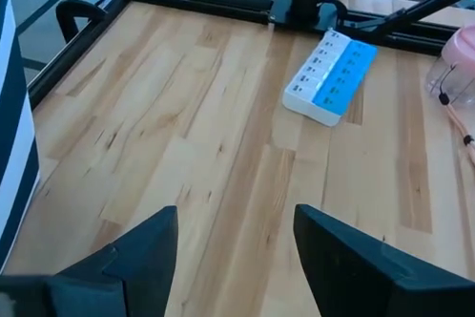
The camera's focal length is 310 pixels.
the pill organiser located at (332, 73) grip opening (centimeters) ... 9.2
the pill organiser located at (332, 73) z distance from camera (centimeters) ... 48.9
